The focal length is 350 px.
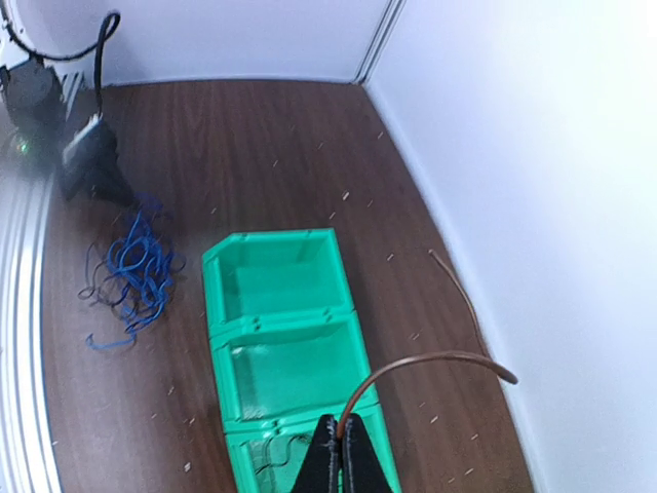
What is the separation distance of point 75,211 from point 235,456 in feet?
1.44

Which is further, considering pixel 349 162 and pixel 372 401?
pixel 349 162

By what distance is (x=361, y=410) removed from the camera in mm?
374

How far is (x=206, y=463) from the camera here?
1.168 ft

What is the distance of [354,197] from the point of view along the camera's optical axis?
2.083 ft

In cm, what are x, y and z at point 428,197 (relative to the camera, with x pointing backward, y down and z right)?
(-69.9, -9.6, 19.6)

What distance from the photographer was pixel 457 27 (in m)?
0.56

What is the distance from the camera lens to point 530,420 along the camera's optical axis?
1.650 feet

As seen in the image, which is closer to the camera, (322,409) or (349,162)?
(322,409)

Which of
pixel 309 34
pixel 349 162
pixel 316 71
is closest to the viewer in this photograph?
pixel 349 162

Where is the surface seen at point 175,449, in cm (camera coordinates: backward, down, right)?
(-35.2, 25.6, -19.8)

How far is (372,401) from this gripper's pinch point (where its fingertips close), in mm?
323

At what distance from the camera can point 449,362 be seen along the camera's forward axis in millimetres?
528

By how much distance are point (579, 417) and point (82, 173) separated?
0.78 metres

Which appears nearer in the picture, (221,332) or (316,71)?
(221,332)

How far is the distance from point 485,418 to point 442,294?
0.760 feet

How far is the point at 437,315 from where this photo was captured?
56.4 cm

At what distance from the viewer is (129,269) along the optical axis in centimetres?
44.1

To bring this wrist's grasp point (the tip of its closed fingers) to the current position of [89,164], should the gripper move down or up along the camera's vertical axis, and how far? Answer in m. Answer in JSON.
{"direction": "up", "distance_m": 0.146}

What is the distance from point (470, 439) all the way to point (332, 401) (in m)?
0.24

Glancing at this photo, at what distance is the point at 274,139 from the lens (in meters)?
0.65

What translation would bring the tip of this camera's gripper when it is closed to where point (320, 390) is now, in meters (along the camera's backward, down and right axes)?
(-0.353, 0.144, -0.019)

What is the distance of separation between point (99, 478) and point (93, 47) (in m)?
0.80

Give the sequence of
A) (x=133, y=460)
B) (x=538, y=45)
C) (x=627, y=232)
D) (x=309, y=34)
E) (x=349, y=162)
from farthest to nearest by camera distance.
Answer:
(x=309, y=34) → (x=349, y=162) → (x=538, y=45) → (x=627, y=232) → (x=133, y=460)

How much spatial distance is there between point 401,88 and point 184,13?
521mm

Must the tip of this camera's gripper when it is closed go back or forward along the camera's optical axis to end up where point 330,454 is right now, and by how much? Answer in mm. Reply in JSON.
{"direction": "back", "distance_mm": 22}

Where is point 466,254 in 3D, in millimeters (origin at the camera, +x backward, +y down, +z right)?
(-638, 19, 256)
